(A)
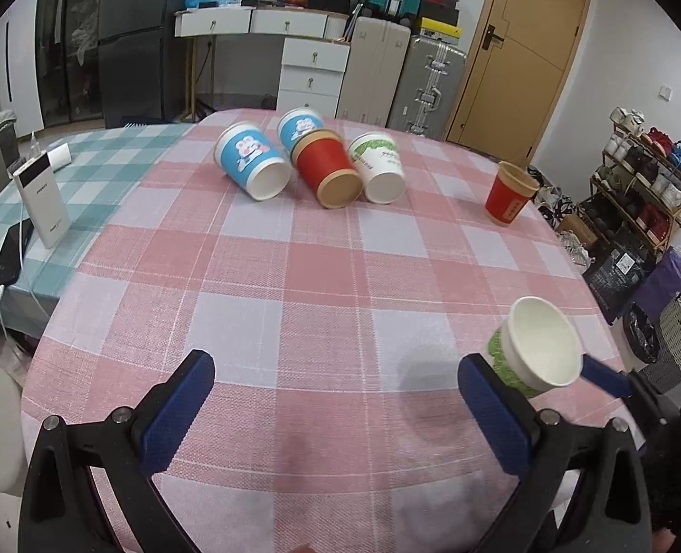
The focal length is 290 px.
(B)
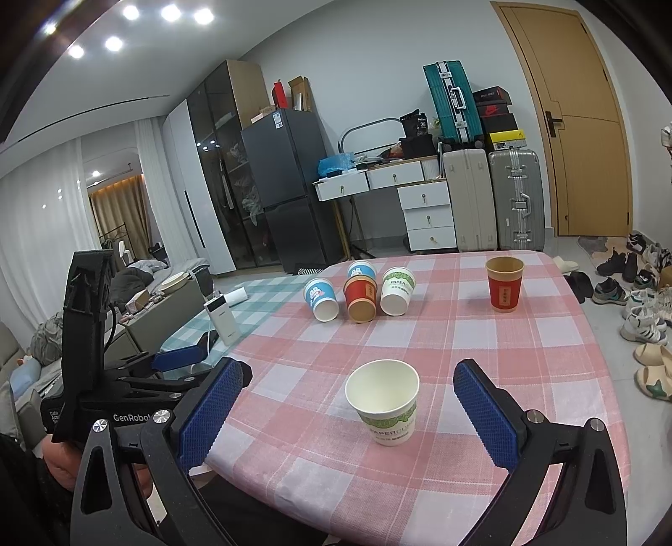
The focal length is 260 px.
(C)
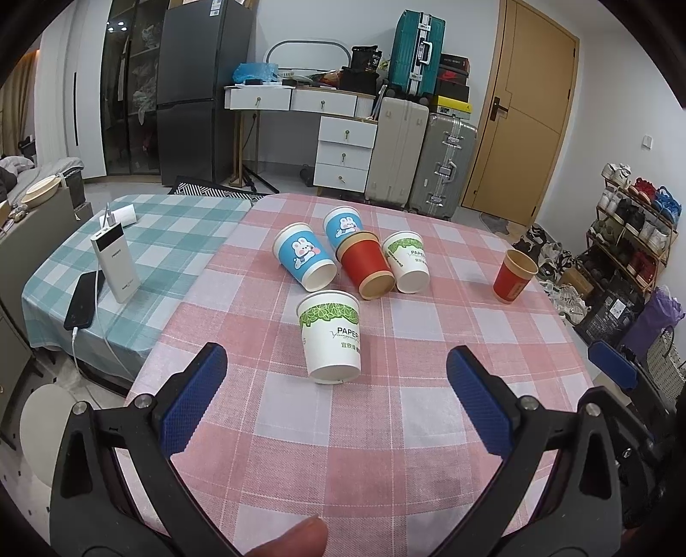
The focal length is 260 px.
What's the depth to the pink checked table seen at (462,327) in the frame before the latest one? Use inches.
16

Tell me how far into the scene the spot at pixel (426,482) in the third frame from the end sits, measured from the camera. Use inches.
6

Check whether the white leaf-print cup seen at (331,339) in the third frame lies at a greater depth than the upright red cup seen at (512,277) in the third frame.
Nope.

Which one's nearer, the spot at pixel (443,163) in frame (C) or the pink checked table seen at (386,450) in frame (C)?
pink checked table seen at (386,450) in frame (C)

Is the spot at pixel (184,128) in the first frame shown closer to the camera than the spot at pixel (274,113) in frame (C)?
Yep.

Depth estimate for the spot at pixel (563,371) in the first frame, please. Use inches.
6

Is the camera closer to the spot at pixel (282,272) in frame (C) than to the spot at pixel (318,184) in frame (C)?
Yep.

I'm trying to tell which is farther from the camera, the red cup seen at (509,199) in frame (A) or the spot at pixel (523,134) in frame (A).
spot at pixel (523,134) in frame (A)

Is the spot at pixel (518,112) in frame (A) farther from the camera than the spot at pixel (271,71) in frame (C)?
Yep.

